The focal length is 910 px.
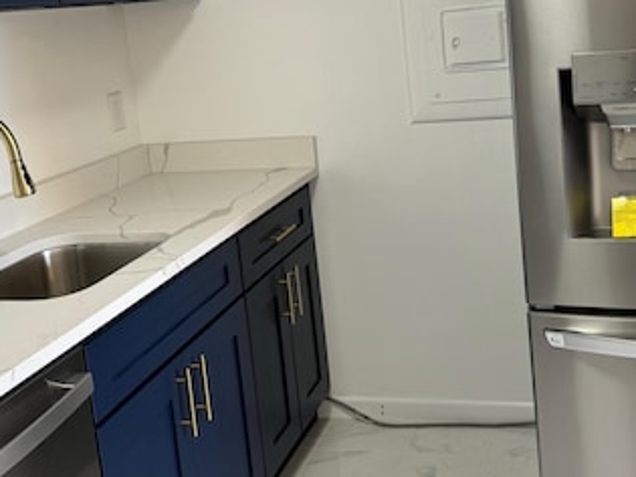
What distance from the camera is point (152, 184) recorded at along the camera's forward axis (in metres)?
2.81

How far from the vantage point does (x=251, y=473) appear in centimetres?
240

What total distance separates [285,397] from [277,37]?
107 centimetres

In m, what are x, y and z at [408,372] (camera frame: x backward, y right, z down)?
(-2.94, 0.29, 0.42)

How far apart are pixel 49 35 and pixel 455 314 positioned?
146 centimetres

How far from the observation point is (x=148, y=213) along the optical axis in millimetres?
2417

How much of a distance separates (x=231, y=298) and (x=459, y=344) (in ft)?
2.95

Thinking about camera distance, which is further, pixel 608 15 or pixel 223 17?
pixel 223 17

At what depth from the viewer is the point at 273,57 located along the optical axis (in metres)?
2.78

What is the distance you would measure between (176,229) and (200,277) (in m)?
0.17

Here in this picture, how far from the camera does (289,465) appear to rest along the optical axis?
9.24 ft

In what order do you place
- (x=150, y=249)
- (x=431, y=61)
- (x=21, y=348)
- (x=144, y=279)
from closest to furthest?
(x=21, y=348) < (x=144, y=279) < (x=150, y=249) < (x=431, y=61)

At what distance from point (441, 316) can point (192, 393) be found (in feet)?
3.38

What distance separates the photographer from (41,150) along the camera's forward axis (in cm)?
251

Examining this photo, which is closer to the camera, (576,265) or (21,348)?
(21,348)

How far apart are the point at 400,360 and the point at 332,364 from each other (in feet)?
0.77

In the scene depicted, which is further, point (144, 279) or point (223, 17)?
point (223, 17)

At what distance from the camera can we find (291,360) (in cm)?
268

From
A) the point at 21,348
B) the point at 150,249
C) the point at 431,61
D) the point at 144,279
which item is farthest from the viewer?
the point at 431,61

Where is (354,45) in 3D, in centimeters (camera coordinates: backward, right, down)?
(-269, 11, -58)

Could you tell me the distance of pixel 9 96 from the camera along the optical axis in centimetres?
237

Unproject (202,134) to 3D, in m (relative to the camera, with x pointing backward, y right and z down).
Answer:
(-2.92, -0.37, -0.34)

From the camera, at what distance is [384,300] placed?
9.50 feet
